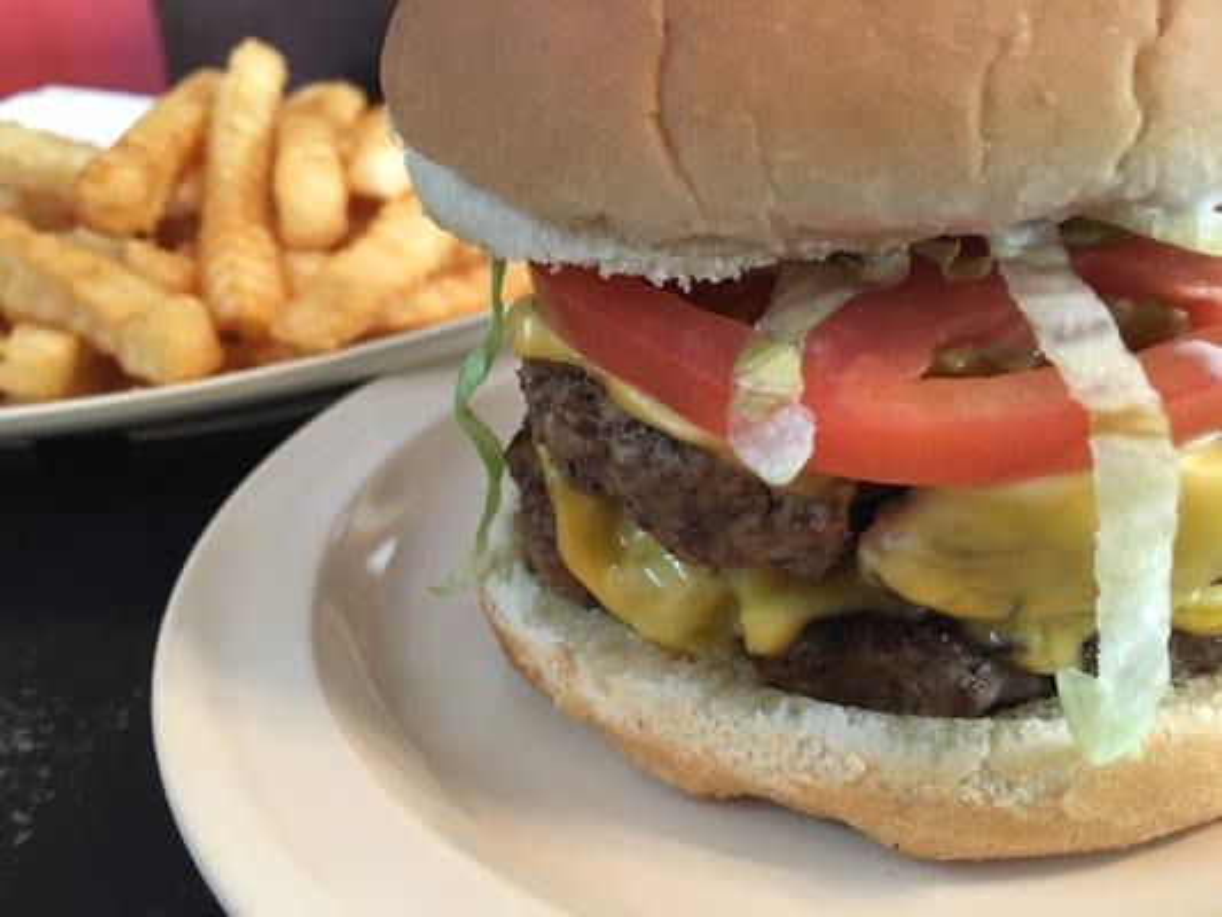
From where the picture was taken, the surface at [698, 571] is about 30 centimetres away.
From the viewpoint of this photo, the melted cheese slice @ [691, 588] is 30 centimetres away.
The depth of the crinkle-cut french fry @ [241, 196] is 44 centimetres.
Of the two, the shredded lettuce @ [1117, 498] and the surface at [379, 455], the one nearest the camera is the shredded lettuce @ [1117, 498].
